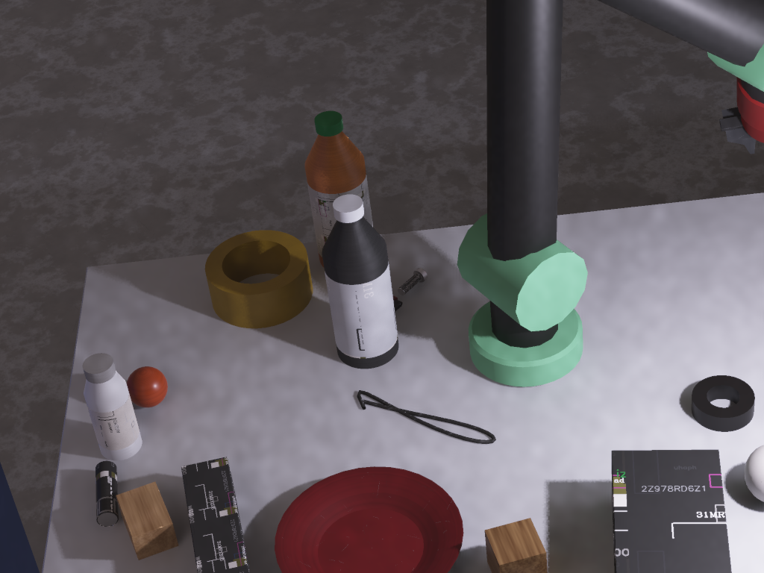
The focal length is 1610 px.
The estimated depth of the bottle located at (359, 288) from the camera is 1.62 metres.
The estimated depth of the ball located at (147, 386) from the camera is 1.65 metres.
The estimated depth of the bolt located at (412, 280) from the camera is 1.78 metres.
